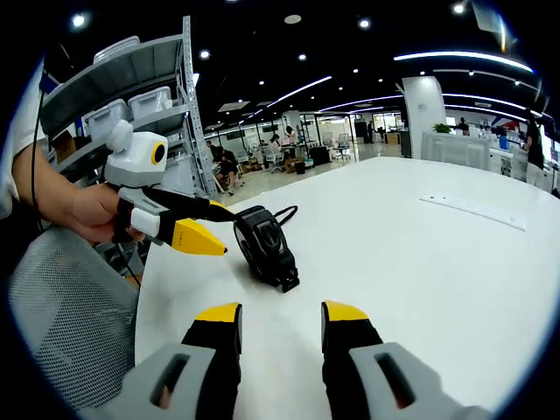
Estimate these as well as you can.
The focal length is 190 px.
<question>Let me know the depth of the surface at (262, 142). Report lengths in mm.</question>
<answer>5101</answer>
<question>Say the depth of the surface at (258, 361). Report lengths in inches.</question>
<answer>4.7</answer>
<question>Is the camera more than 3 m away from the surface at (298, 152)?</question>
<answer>yep</answer>
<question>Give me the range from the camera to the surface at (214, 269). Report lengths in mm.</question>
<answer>266</answer>
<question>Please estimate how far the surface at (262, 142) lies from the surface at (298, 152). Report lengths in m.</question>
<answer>1.166</answer>
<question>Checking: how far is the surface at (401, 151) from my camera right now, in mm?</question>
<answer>4440</answer>
